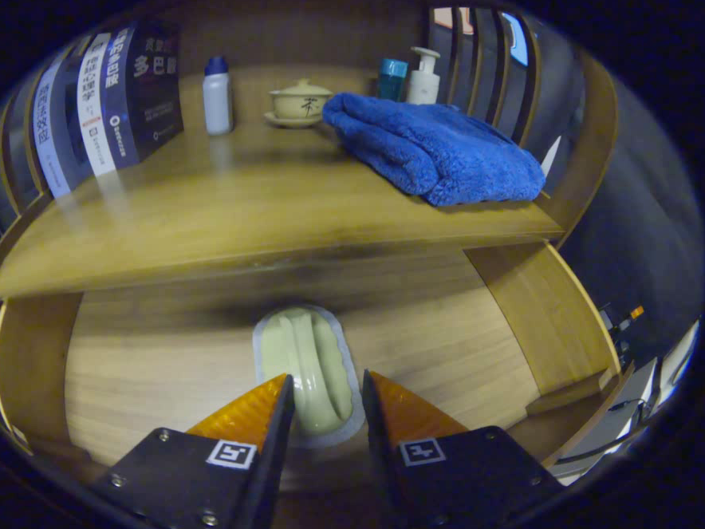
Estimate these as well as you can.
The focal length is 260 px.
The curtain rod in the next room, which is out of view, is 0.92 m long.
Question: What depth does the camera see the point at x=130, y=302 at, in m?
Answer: 0.20m

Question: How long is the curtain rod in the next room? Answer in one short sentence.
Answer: The curtain rod is 0.92 m long.

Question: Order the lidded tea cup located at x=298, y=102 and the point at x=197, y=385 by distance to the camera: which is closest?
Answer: the point at x=197, y=385

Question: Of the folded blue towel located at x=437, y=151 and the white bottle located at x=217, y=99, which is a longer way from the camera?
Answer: the white bottle

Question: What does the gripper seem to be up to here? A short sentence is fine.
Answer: It seems to be reaching for the pale green handled object in the drawer.

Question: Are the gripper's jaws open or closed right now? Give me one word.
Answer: Open

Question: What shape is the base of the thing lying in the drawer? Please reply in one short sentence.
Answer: Its base is an oblong with rounded corners.

